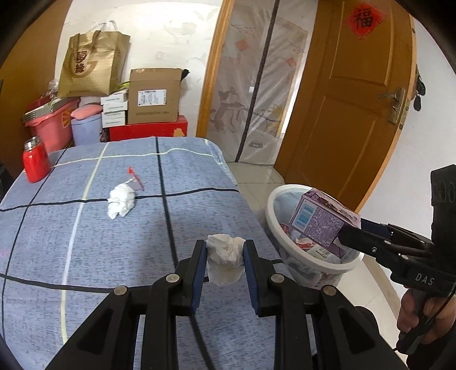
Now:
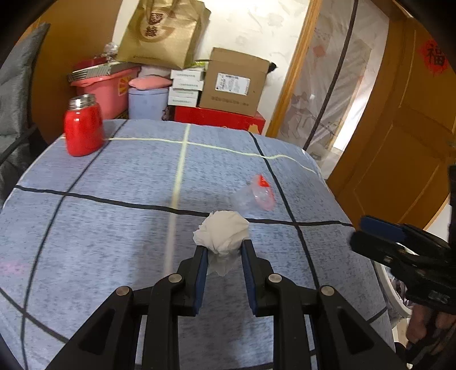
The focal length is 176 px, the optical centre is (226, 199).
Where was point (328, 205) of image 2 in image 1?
[205, 178]
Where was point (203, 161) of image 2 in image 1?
[109, 167]
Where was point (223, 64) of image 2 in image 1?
[141, 83]
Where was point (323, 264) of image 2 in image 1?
[181, 221]
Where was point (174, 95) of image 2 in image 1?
[106, 119]
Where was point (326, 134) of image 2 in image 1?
[262, 121]
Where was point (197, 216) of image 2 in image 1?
[95, 201]
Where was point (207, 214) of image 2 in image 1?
[101, 199]
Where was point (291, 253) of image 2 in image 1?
[152, 215]
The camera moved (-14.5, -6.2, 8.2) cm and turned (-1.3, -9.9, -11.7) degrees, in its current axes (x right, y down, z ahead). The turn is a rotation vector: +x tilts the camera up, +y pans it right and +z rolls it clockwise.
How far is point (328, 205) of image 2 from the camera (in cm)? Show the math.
Match in image 1: (205, 178)
Lens distortion: too large to triangulate
Estimated depth ≈ 26.5 cm
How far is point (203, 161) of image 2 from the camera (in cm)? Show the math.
Match in image 1: (109, 167)
Lens distortion: too large to triangulate
Estimated depth ≈ 27.6 cm
